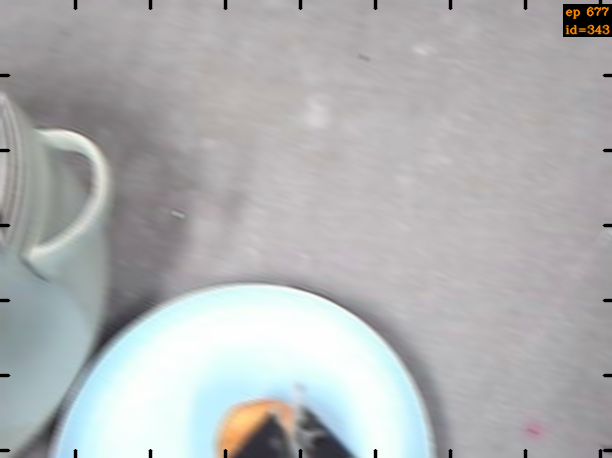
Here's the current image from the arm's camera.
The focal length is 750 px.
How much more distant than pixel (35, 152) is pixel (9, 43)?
22.0 cm.
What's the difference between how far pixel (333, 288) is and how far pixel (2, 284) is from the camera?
12.9 cm.
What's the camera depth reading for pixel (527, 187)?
46.6 cm.
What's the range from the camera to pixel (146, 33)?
56.2 cm.
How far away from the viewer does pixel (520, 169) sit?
47.3 cm.
